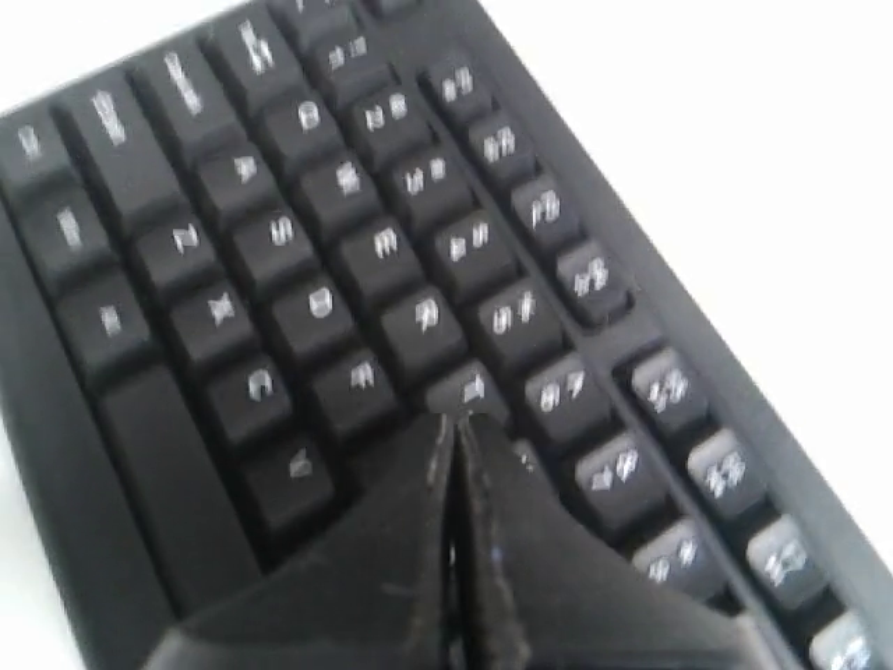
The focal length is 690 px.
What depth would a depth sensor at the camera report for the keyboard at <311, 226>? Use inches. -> 6.2in
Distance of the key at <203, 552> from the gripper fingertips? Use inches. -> 2.1in
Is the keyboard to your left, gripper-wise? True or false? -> true
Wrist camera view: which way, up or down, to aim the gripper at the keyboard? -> up
